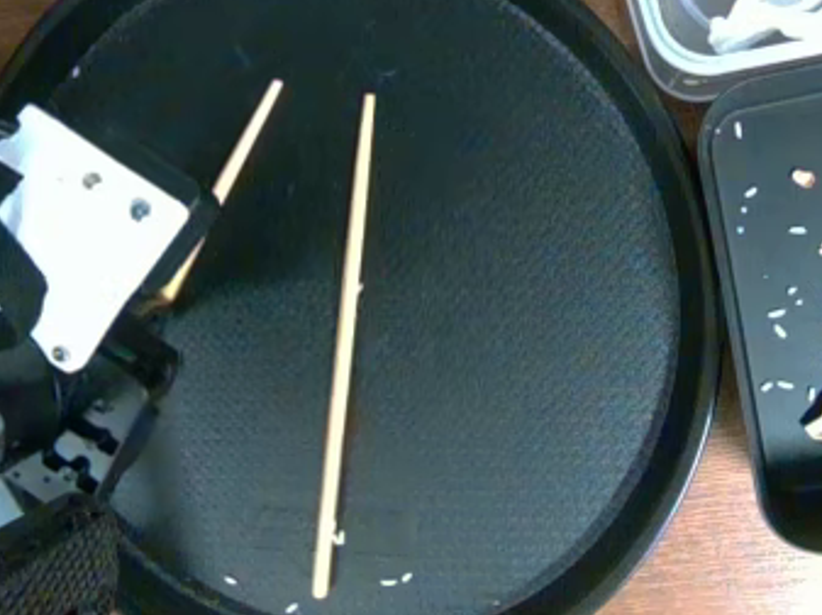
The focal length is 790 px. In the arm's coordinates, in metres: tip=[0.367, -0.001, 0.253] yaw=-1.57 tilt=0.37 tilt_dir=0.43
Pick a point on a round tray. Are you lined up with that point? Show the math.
Round tray: pixel (537, 318)
Where the gripper would land: (581, 272)
Offset right in the image ≈ -0.019 m
Offset up in the image ≈ -0.021 m
Image right, in the arm's axes = (cos(yaw), sin(yaw)) = (cos(-1.57), sin(-1.57)) = (0.001, -1.000)
Image up, in the arm's axes = (-sin(yaw), cos(yaw)) = (1.000, 0.001)
Move = offset right * image right + offset up * image up = -0.019 * (0.001, -1.000) + (-0.021) * (1.000, 0.001) = (-0.021, 0.019) m
Goal = tip + move = (0.367, -0.001) + (-0.021, 0.019) = (0.346, 0.018) m
Length of the move = sqrt((-0.021)^2 + 0.019^2) = 0.028 m
Lined up (within 0.02 m)? 0.028 >= 0.02, so no
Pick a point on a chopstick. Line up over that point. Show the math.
Chopstick: pixel (364, 130)
Where the gripper would land: (581, 272)
Offset right in the image ≈ -0.098 m
Offset up in the image ≈ 0.061 m
Image right, in the arm's axes = (cos(yaw), sin(yaw)) = (cos(-1.57), sin(-1.57)) = (0.001, -1.000)
Image up, in the arm's axes = (-sin(yaw), cos(yaw)) = (1.000, 0.001)
Move = offset right * image right + offset up * image up = -0.098 * (0.001, -1.000) + 0.061 * (1.000, 0.001) = (0.061, 0.098) m
Goal = tip + move = (0.367, -0.001) + (0.061, 0.098) = (0.428, 0.097) m
Length of the move = sqrt(0.061^2 + 0.098^2) = 0.115 m
Already lined up (within 0.02 m)? 0.115 >= 0.02, so no
